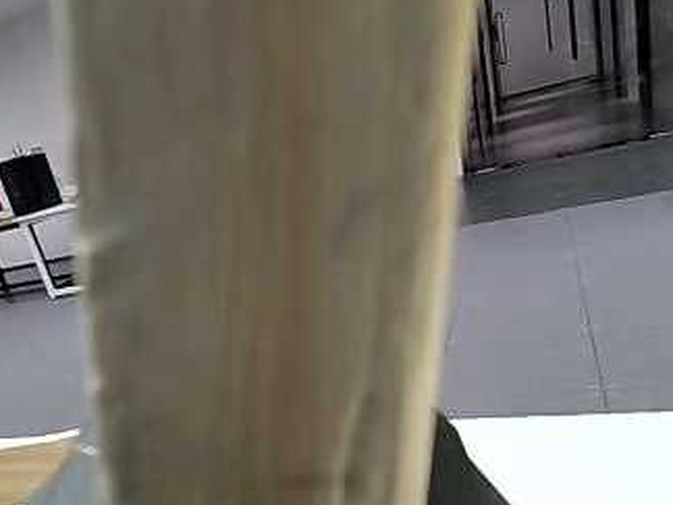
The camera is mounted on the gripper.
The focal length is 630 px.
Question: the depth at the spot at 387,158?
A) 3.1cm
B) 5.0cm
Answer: B

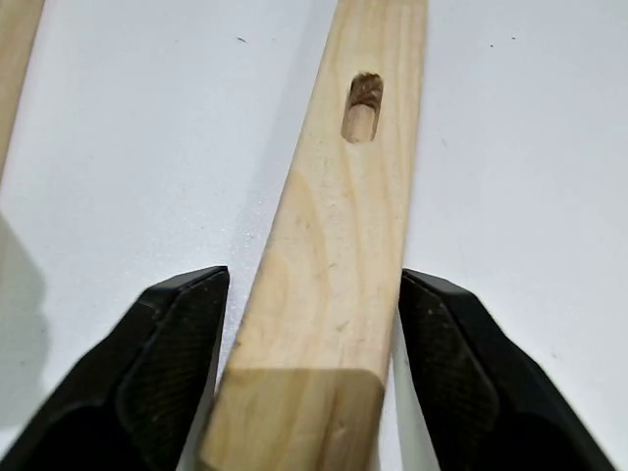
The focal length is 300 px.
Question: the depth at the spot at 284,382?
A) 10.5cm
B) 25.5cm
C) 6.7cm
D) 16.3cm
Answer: C

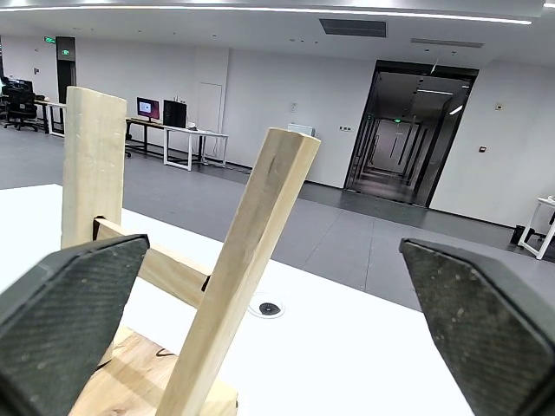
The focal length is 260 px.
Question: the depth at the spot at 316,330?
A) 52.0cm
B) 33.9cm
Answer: B

